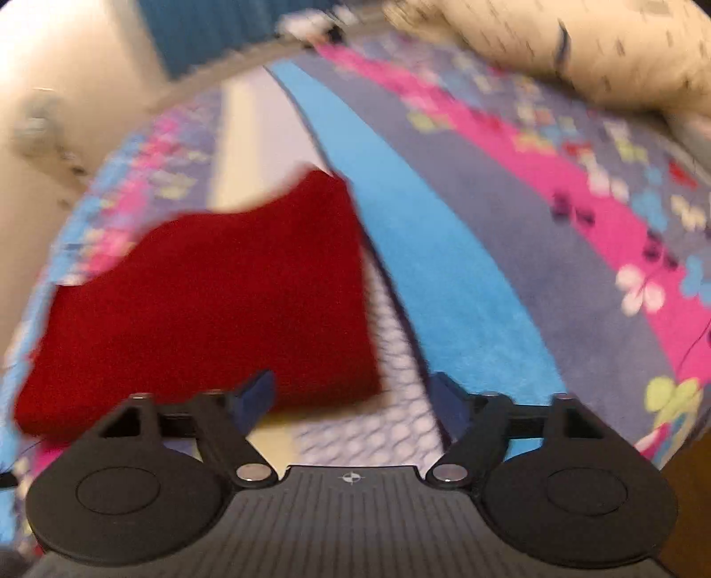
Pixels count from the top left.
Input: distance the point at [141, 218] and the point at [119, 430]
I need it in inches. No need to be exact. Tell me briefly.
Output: Roughly 25 inches in a straight line.
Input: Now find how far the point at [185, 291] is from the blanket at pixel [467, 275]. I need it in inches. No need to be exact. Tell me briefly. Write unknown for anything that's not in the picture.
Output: About 11 inches, straight-line.
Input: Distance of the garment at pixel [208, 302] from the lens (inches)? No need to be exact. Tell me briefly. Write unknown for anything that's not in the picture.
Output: The garment at pixel [208, 302] sits about 11 inches away.
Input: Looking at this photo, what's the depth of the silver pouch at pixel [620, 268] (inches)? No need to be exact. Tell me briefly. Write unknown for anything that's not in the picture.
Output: unknown
